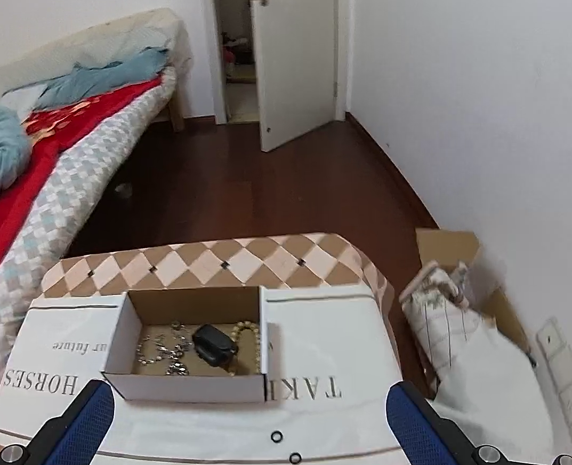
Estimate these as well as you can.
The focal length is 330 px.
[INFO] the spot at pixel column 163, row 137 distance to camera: 216 cm.
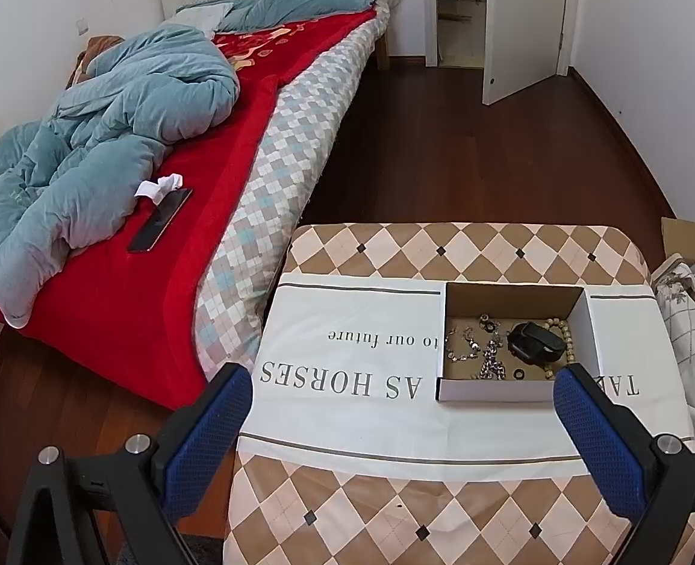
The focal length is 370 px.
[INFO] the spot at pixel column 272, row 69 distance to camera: 105 cm.
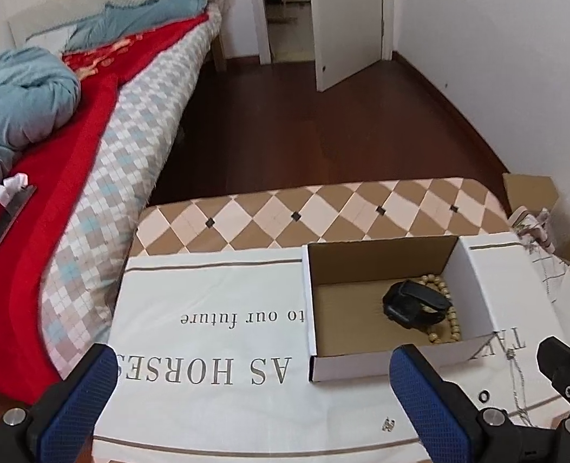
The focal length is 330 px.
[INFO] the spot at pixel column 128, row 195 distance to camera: 54 cm.
